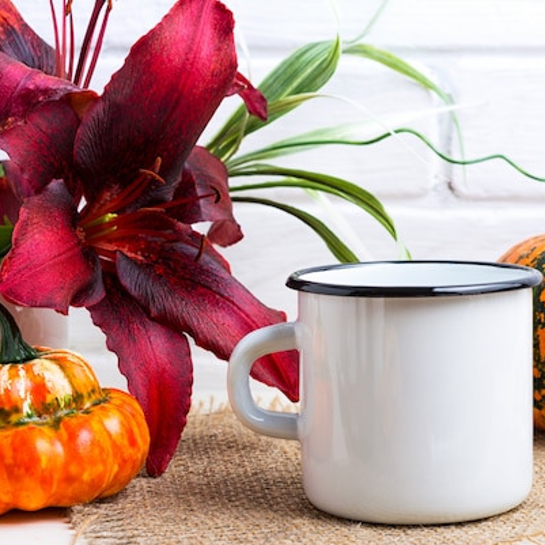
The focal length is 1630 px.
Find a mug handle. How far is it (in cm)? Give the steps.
Pixel: (242, 381)
Edges: (260, 329), (260, 432)
Span in the image = 432 - 329 = 103 px
Actual span ~ 3.8 cm
Depth = focal length * actual span / span in the image = 1630 * 3.8 / 103 = 60.1 cm
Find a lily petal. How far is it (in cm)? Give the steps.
Pixel: (148, 368)
Edges: (113, 276), (176, 449)
Span in the image = sqrt((176 - 113)**2 + (449 - 276)**2) = 184 px
Actual span ~ 7.0 cm
Depth = focal length * actual span / span in the image = 1630 * 7.0 / 184 = 62.0 cm
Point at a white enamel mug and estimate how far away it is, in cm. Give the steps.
Pixel: (405, 389)
Edges: (234, 354), (530, 413)
Span in the image = sqrt((530 - 234)**2 + (413 - 354)**2) = 302 px
Actual span ~ 10.5 cm
Depth = focal length * actual span / span in the image = 1630 * 10.5 / 302 = 56.7 cm
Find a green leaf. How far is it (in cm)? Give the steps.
Pixel: (322, 186)
Edges: (238, 170), (394, 223)
Span in the image = sqrt((394 - 238)**2 + (223 - 170)**2) = 165 px
Actual span ~ 7.3 cm
Depth = focal length * actual span / span in the image = 1630 * 7.3 / 165 = 72.1 cm
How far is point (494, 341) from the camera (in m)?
0.567
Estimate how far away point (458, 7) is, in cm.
82.8
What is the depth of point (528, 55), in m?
0.836
